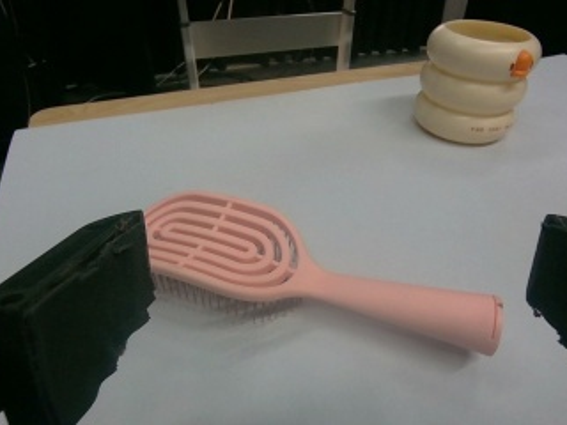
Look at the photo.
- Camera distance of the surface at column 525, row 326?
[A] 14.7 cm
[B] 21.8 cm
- [B] 21.8 cm
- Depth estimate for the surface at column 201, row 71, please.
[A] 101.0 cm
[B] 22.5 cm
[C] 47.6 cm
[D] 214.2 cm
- [D] 214.2 cm
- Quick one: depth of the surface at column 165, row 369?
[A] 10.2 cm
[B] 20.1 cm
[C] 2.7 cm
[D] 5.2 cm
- [B] 20.1 cm
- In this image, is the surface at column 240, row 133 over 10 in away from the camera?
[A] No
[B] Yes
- [B] Yes
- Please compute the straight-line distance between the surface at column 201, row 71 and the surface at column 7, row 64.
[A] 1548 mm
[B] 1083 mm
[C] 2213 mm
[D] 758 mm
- [B] 1083 mm
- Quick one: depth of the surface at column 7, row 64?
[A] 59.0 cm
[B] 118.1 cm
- [B] 118.1 cm
